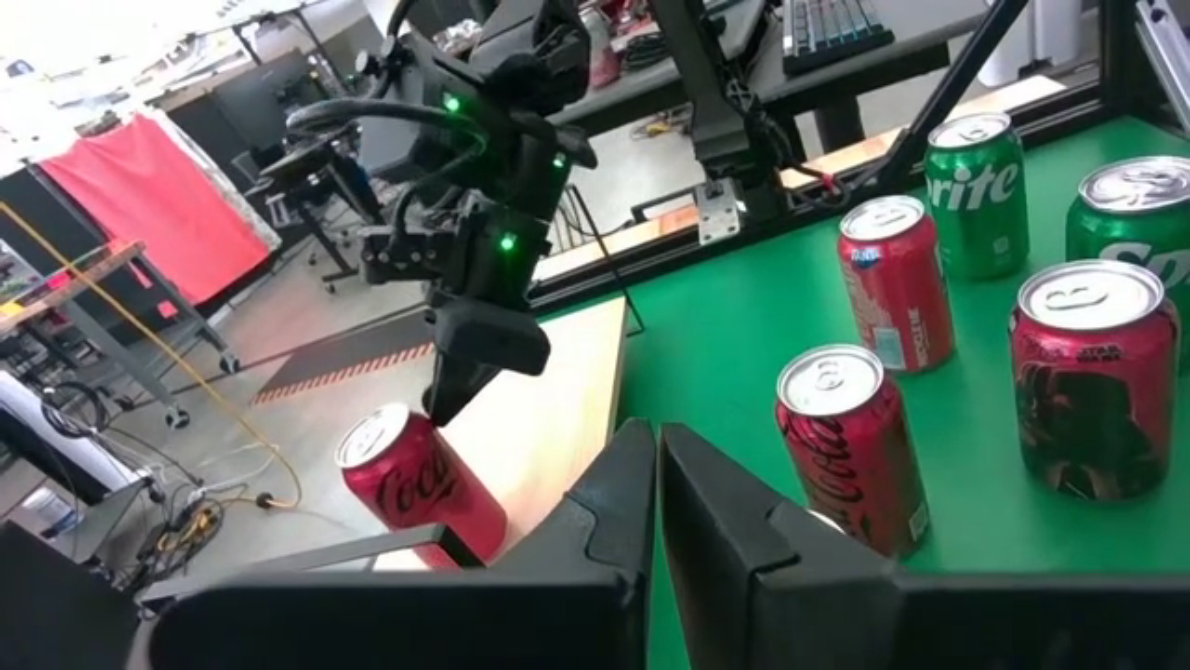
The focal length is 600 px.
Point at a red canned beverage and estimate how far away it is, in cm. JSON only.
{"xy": [841, 408], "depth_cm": 29.6}
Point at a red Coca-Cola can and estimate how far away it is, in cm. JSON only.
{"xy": [406, 475], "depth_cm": 38.6}
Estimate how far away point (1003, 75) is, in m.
2.629
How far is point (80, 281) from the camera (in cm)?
331.5
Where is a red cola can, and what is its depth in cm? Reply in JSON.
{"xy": [1092, 322], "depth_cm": 27.3}
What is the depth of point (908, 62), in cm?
86.6
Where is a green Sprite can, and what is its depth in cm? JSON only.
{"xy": [977, 155], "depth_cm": 44.2}
